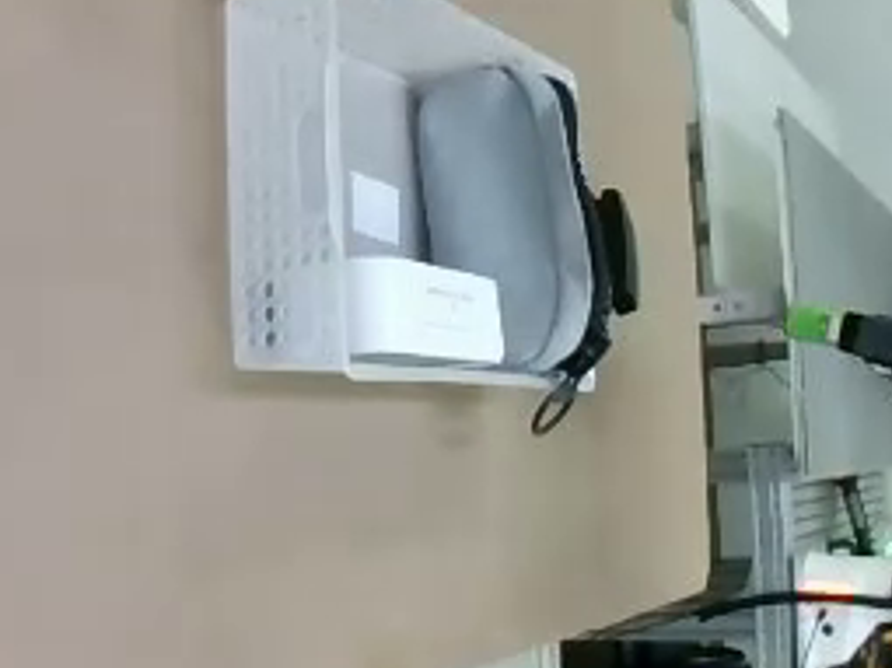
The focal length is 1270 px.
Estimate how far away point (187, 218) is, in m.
0.606
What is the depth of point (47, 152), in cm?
53.3
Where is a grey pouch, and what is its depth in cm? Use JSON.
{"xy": [515, 218], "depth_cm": 75.5}
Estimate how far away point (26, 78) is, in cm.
52.3
